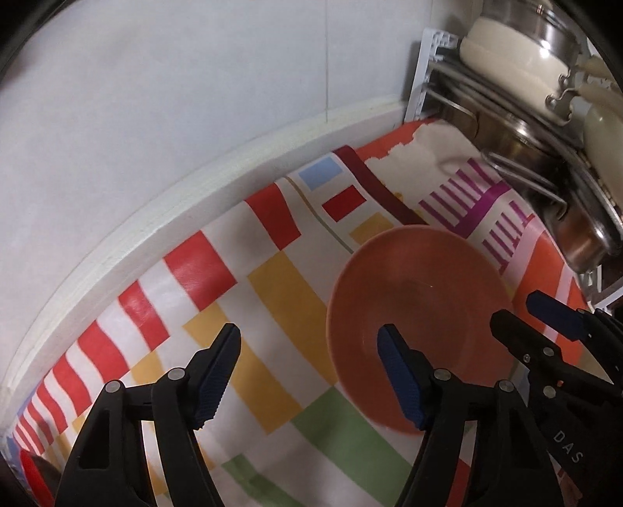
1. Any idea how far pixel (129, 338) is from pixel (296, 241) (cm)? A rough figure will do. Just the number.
17
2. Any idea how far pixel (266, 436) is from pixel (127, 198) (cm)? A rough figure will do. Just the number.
20
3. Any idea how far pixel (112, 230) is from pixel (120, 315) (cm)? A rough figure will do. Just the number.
7
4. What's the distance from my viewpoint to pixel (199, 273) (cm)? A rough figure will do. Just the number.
17
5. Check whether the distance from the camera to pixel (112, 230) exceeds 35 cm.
No.
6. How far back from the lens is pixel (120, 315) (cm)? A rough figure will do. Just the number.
15
